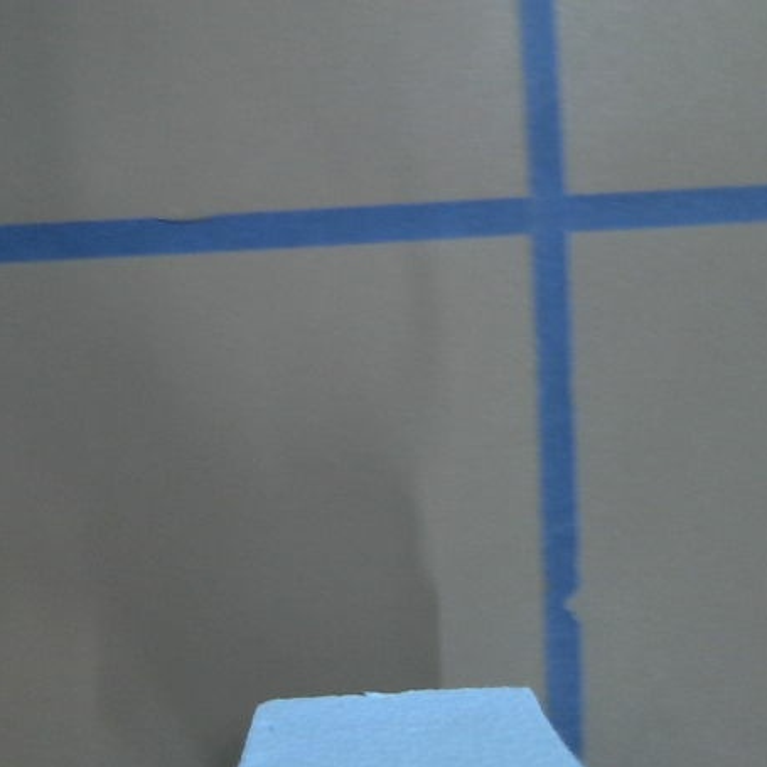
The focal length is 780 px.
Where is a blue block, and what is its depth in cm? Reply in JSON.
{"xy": [466, 749], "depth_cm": 15.8}
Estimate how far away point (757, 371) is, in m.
0.215
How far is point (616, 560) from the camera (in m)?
0.214
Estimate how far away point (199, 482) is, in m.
0.212
